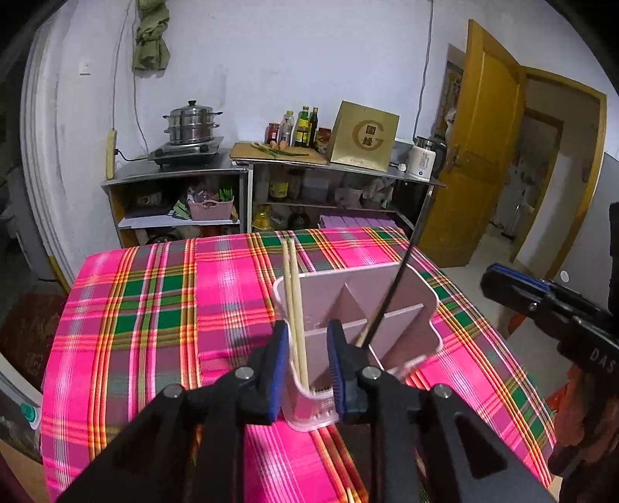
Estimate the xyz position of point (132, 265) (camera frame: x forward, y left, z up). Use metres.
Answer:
(0.367, 0.332, 0.001)

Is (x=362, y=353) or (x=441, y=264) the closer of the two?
(x=362, y=353)

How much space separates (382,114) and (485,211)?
1.334 m

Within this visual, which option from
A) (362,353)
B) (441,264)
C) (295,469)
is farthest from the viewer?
(441,264)

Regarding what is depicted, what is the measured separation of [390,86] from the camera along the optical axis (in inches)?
45.98

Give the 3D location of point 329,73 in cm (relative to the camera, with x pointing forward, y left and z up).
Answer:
(108.4, -14.3, 116.2)

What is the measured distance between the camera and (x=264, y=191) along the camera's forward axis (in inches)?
53.87

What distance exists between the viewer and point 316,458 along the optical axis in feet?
0.615

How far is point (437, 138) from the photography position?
1422mm

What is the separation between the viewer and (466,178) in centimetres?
127.2

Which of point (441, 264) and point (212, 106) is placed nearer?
point (212, 106)

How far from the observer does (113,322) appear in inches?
10.49

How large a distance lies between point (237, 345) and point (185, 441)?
0.251 metres

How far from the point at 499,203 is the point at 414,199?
2.540m

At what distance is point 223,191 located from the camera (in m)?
1.032

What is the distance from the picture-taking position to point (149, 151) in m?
1.140

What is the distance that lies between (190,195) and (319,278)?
105.5cm

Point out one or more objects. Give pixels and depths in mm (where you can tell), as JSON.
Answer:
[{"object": "black chopstick", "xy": [391, 294]}, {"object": "yellow door", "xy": [484, 147], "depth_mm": 1141}, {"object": "table", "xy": [155, 302], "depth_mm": 317}, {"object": "pale pink utensil holder", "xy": [406, 321], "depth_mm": 225}]
